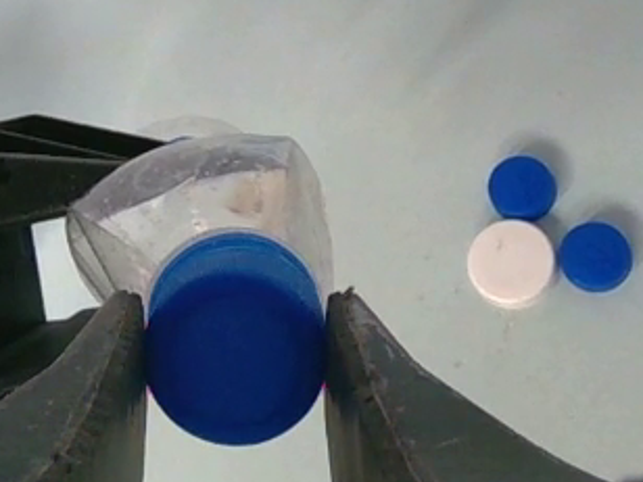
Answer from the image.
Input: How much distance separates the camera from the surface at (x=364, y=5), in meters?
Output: That's 0.486 m.
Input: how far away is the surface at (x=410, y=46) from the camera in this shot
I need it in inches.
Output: 18.5 in, roughly.
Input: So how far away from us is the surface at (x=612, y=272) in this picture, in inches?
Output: Depth: 15.8 in.
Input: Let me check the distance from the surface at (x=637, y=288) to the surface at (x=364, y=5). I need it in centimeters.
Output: They're about 20.4 cm apart.
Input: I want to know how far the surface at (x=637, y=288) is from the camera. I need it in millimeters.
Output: 406 mm.
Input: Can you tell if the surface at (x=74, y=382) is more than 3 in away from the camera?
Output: yes
